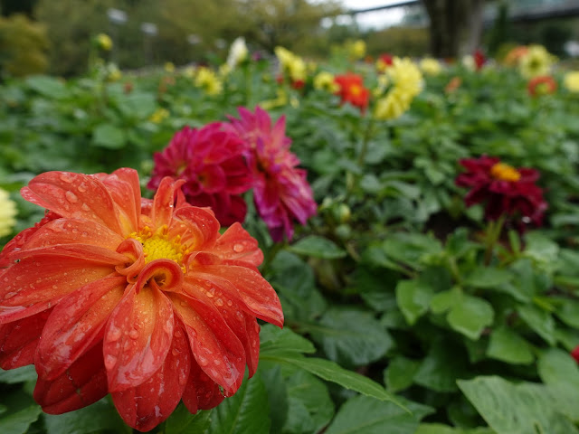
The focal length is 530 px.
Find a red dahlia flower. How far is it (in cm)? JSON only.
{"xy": [274, 173], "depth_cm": 32.9}
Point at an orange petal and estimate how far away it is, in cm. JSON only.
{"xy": [137, 337], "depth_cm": 20.7}
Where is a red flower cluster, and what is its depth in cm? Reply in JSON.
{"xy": [240, 172], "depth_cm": 31.4}
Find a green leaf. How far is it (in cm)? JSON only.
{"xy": [335, 374], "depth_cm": 24.6}
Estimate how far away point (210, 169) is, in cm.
31.1
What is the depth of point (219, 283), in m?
0.23
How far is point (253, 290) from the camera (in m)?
0.23
